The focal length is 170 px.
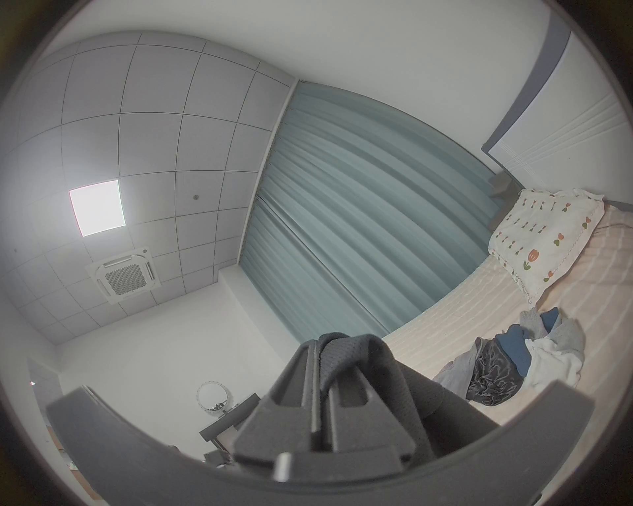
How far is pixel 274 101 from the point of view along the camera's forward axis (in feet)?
5.172

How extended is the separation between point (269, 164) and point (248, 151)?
353 millimetres

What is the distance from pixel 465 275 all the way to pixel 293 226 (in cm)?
189.6

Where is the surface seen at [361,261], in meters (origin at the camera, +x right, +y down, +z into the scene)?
(0.455, 0.080, 1.680)

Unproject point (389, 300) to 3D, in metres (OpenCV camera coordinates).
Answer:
(0.728, 0.468, 1.584)

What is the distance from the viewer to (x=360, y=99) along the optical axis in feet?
4.037

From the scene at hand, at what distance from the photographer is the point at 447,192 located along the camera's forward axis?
3.483 feet

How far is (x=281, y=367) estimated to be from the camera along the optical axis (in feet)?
8.212

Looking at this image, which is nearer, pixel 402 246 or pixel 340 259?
pixel 402 246

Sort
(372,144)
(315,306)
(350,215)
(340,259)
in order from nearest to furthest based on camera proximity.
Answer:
(372,144), (350,215), (340,259), (315,306)

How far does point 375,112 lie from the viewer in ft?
3.946

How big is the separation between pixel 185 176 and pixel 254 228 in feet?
4.424

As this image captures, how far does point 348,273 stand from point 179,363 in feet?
9.688

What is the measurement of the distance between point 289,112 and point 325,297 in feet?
7.798

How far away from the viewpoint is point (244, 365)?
2438 mm

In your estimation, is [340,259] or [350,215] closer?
[350,215]

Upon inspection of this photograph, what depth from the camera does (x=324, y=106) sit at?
1452mm

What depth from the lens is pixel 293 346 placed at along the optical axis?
8.768ft

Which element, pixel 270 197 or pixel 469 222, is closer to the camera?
pixel 469 222

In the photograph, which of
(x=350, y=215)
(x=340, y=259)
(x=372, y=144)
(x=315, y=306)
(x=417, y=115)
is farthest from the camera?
(x=315, y=306)

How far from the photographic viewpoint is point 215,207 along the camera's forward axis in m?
2.136

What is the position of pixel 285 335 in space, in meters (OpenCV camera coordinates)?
(-0.539, 1.442, 2.790)

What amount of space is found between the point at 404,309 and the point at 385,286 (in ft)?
0.968
